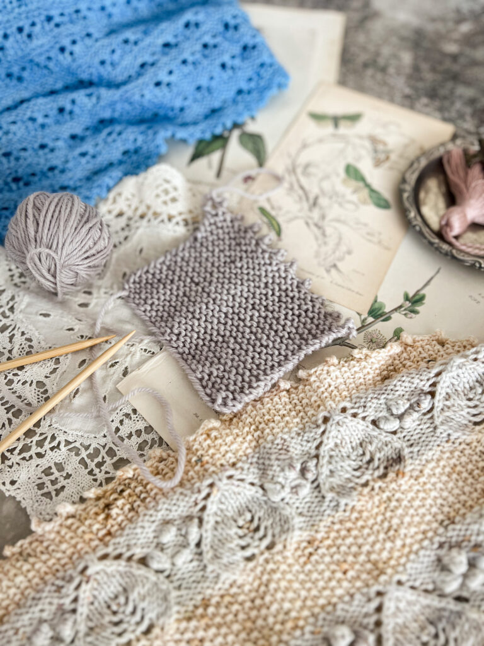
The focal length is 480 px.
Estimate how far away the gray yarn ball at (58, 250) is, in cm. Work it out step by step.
Edge pixels: (15, 211), (103, 269)
Real size ~ 5.3 cm
Size in pixels = sqrt((103 - 15)**2 + (269 - 211)**2) = 105 px
Distance from the camera = focal length * real size / size in pixels = 480 * 5.3 / 105 = 24.2 cm
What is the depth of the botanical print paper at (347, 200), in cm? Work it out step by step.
Edge pixels: (404, 108), (317, 293)
Real size ~ 13.2 cm
Size in pixels = sqrt((404 - 317)**2 + (293 - 108)**2) = 204 px
Distance from the camera = focal length * real size / size in pixels = 480 * 13.2 / 204 = 31.1 cm
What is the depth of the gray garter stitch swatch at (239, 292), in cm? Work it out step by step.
Edge pixels: (211, 196), (351, 337)
Real size ~ 10.3 cm
Size in pixels = sqrt((351 - 211)**2 + (337 - 196)**2) = 199 px
Distance from the camera = focal length * real size / size in pixels = 480 * 10.3 / 199 = 24.8 cm
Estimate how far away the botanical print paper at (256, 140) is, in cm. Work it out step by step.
Edge pixels: (302, 9), (206, 190)
Real size ~ 14.9 cm
Size in pixels = sqrt((302 - 206)**2 + (190 - 9)**2) = 205 px
Distance from the camera = focal length * real size / size in pixels = 480 * 14.9 / 205 = 34.9 cm
